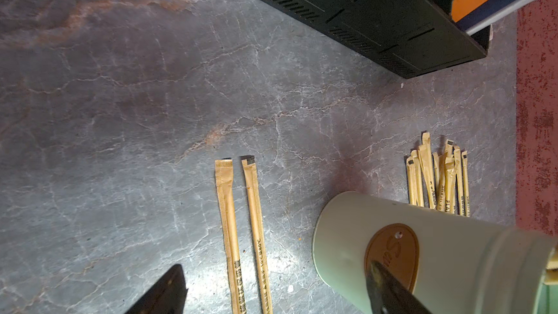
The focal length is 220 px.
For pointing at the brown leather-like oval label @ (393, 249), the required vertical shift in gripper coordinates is down.
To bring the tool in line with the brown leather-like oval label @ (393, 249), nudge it right.
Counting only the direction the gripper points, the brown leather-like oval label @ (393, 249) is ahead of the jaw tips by 2 inches.
